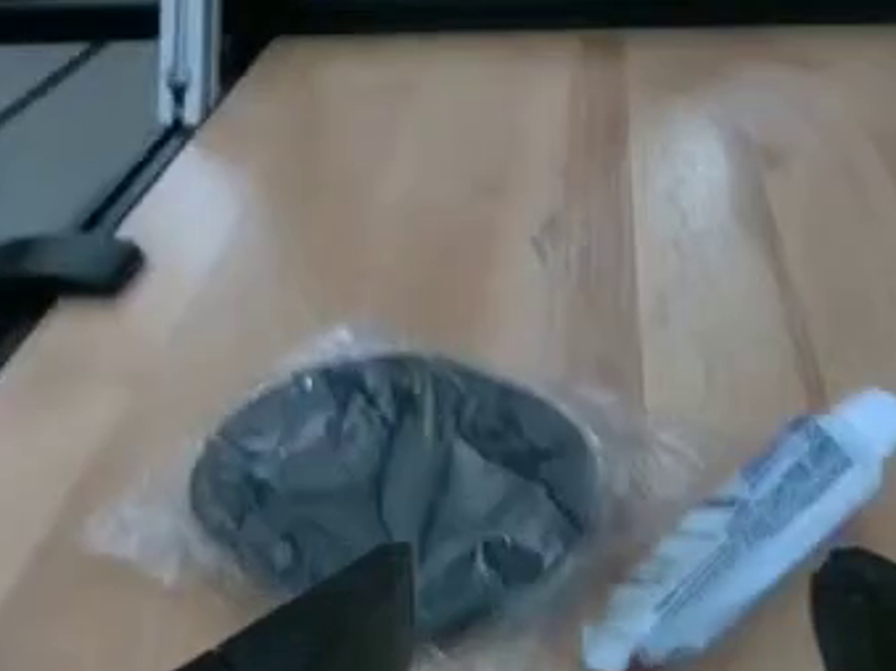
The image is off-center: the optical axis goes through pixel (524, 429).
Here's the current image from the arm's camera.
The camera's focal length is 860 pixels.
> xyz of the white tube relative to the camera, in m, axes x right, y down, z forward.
(0.050, 0.015, 0.168)
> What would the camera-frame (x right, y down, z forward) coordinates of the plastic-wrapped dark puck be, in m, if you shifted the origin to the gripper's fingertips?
(-0.039, -0.015, 0.085)
